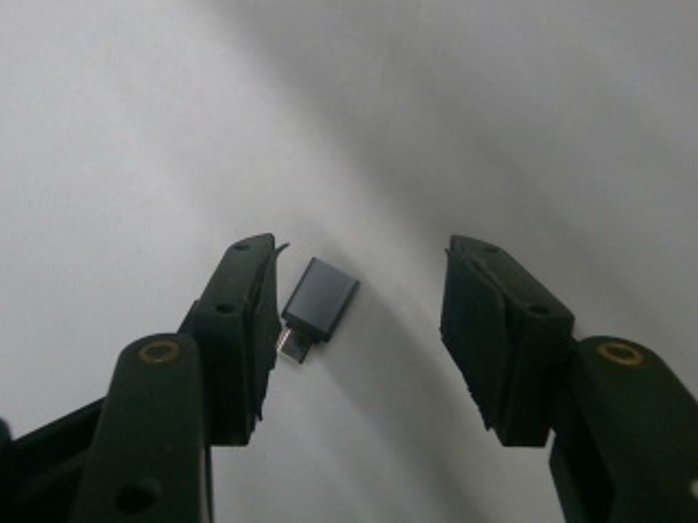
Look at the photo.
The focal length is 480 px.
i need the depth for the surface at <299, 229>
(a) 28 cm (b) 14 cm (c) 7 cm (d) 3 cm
b

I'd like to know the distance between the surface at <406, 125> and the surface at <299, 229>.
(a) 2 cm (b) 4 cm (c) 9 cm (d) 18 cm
b

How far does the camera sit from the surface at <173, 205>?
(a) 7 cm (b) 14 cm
b

